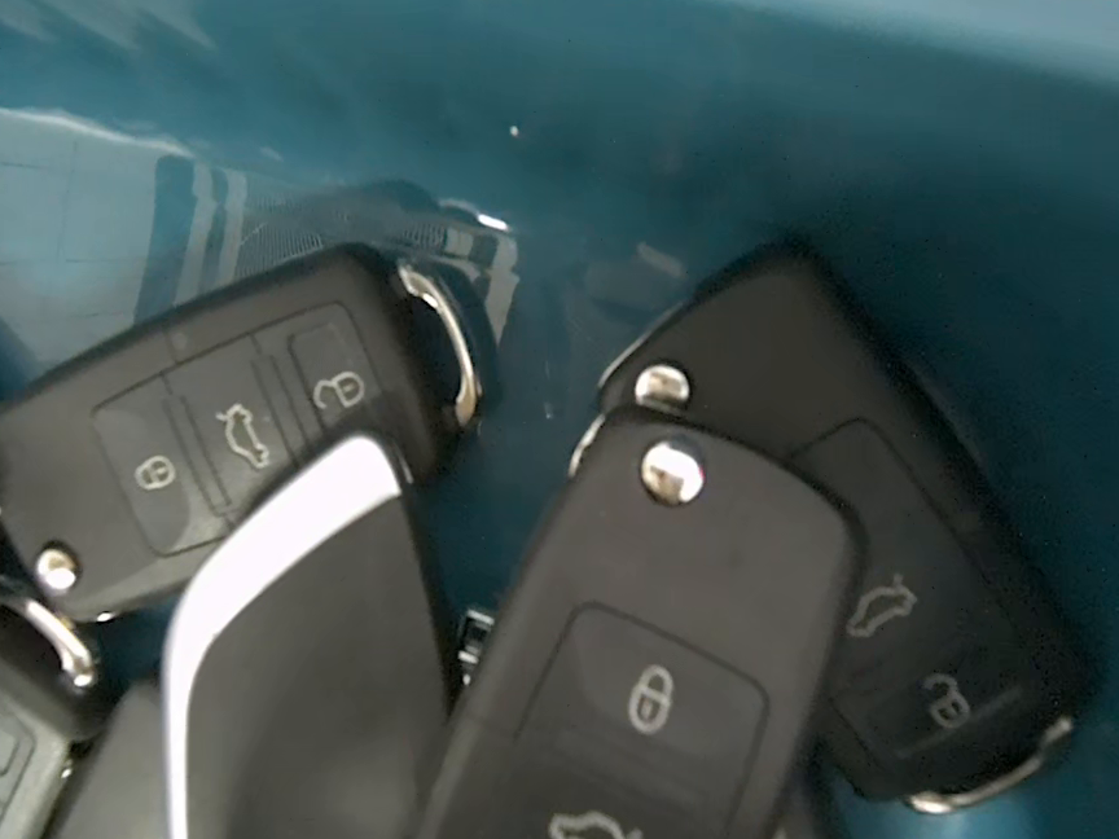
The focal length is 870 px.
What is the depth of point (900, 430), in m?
0.101
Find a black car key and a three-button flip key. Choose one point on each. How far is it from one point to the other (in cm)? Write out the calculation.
Black car key: pixel (957, 666), depth ~ 10.4 cm
Three-button flip key: pixel (639, 703), depth ~ 9.0 cm
Gap in the image plane ~ 4.0 cm
Depth gap = 10.4 - 9.0 = 1.4 cm
Straight-line distance = sqrt(gap in the image plane**2 + depth gap**2) = sqrt(4.0**2 + 1.4**2) = 4.2 cm
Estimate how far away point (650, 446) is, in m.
0.093
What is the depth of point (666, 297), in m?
0.119
